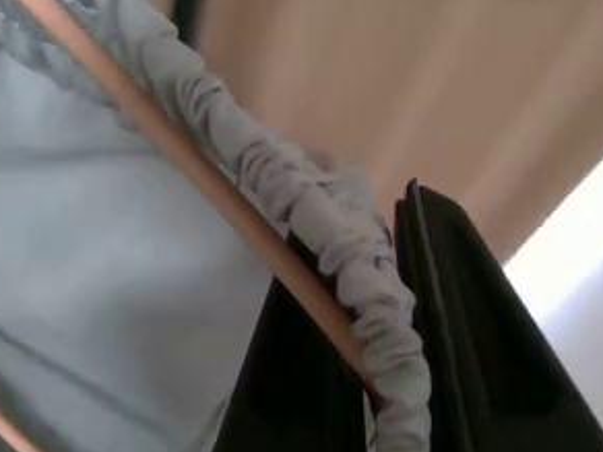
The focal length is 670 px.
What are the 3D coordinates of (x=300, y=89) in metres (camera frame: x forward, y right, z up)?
(0.832, 0.000, 0.168)

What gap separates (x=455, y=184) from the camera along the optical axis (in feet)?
3.479

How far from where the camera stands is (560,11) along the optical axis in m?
0.803

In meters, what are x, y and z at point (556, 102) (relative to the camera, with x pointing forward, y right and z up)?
(0.937, 0.363, 0.176)

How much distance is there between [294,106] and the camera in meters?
0.855

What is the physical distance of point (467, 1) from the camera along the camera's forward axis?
2.551ft

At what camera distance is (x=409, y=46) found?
816mm

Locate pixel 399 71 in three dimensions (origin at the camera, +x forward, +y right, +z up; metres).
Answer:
(0.847, 0.126, 0.196)

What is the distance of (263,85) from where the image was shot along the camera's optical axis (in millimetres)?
807

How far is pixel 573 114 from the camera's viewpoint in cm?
96.4

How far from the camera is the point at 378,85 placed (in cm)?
85.9

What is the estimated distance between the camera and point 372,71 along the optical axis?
834 millimetres
